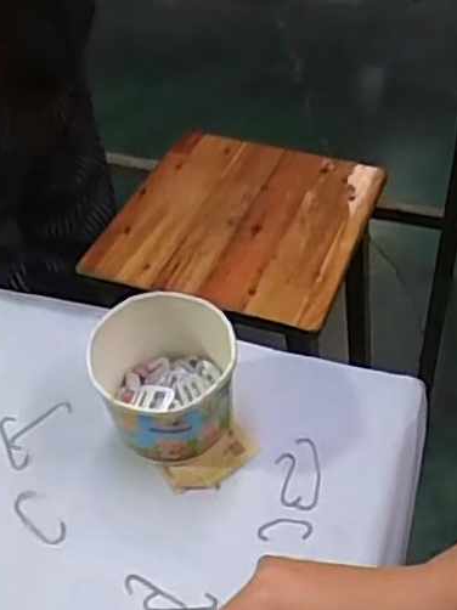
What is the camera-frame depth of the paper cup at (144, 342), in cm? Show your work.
Edge pixels: (161, 291), (161, 461)
Actual size across the view ≈ 11.0 cm
Size in the image = 461 - 291 = 170 px
Focal length ≈ 770 px
Depth = focal length * actual size / size in the image = 770 * 11.0 / 170 = 49.8 cm
